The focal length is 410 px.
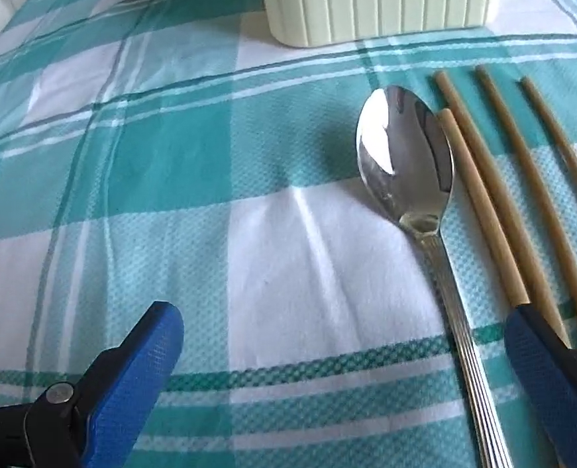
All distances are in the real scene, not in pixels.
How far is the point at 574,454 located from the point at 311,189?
139mm

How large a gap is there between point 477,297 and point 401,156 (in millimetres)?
62

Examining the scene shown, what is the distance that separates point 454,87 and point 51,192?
0.746 ft

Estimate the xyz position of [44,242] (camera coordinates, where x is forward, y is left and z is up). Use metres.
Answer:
(0.185, 0.126, -0.007)

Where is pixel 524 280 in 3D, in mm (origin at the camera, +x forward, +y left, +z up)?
(133, -86, -19)

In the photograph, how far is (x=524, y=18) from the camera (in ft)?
0.735

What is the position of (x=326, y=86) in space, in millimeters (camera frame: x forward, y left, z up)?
(208, -19, 79)

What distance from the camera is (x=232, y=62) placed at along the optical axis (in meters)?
0.238

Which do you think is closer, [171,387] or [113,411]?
[113,411]

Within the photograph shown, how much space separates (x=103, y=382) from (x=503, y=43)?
0.267m

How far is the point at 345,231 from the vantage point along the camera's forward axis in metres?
0.159

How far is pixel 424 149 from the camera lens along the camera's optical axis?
6.03 inches

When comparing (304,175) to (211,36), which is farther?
(211,36)

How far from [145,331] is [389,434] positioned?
0.079 m

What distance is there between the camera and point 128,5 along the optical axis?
0.328 m

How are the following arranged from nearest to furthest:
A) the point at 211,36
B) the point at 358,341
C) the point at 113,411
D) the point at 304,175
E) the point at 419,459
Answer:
the point at 113,411
the point at 419,459
the point at 358,341
the point at 304,175
the point at 211,36

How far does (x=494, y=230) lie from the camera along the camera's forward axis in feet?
0.471

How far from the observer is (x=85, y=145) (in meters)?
0.219

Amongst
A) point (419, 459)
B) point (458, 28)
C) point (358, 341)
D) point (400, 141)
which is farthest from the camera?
point (458, 28)

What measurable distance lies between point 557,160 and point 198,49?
23.0 cm

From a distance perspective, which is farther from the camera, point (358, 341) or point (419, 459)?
point (358, 341)

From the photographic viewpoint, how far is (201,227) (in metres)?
0.173

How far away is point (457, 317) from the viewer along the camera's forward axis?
130 millimetres
